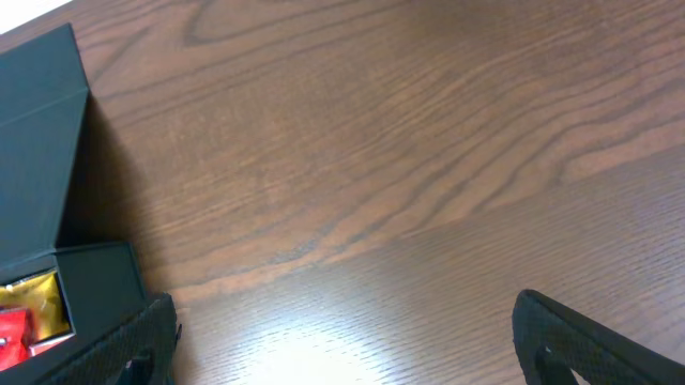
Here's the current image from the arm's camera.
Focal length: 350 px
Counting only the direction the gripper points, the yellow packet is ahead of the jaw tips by 18.9 centimeters.
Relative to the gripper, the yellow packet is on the left.
